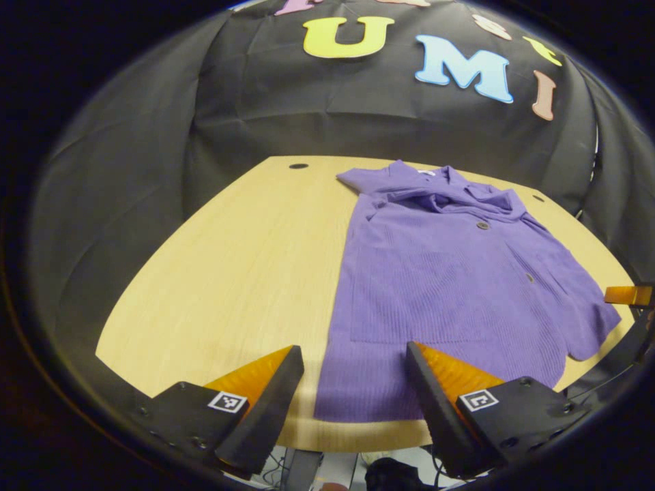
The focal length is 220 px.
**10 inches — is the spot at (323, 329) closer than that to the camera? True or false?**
True

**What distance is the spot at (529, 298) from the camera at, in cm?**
Close to 18 centimetres.

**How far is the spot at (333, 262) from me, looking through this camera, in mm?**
Depth: 269 millimetres.

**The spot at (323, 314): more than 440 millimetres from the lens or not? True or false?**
False

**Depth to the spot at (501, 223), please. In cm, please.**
Its depth is about 33 centimetres.

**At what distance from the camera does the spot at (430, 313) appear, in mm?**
Depth: 190 millimetres.

